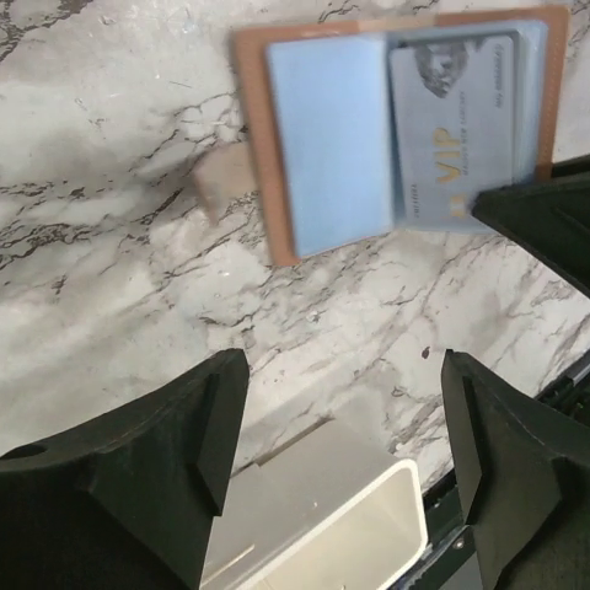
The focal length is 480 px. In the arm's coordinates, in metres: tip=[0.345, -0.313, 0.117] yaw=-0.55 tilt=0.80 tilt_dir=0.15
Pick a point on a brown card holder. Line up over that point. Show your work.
Brown card holder: at (251, 42)
Going straight down, the gripper lands at: (216, 276)
Error right in the image: about 0.023 m
Error up in the image: about 0.096 m
Image right, in the arm's axes = (cos(yaw), sin(yaw)) = (cos(-0.55), sin(-0.55)) = (0.853, -0.523)
Image up, in the arm's axes = (-sin(yaw), cos(yaw)) = (0.523, 0.853)
Move = error right * image right + error up * image up = 0.023 * (0.853, -0.523) + 0.096 * (0.523, 0.853) = (0.070, 0.070) m
Target = tip + move = (0.345, -0.313) + (0.070, 0.070) = (0.415, -0.243) m
Length of the move = sqrt(0.070^2 + 0.070^2) = 0.099 m
Lined up before the move (within 0.02 m)? 0.099 >= 0.02, so no
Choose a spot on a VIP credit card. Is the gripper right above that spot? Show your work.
VIP credit card: at (452, 86)
Going straight down, the gripper lands at: (216, 276)
Error right in the image: about 0.099 m
Error up in the image: about 0.081 m
Image right, in the arm's axes = (cos(yaw), sin(yaw)) = (cos(-0.55), sin(-0.55)) = (0.853, -0.523)
Image up, in the arm's axes = (-sin(yaw), cos(yaw)) = (0.523, 0.853)
Move = error right * image right + error up * image up = 0.099 * (0.853, -0.523) + 0.081 * (0.523, 0.853) = (0.127, 0.017) m
Target = tip + move = (0.345, -0.313) + (0.127, 0.017) = (0.472, -0.296) m
Length of the move = sqrt(0.127^2 + 0.017^2) = 0.128 m
Lined up (within 0.02 m)? 0.128 >= 0.02, so no
